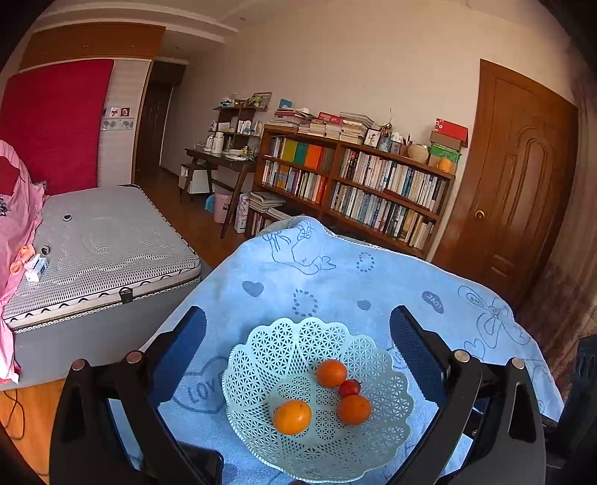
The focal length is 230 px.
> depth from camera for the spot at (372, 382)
9.8 inches
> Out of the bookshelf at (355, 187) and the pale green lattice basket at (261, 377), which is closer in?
The pale green lattice basket
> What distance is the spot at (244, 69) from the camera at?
91.6 inches
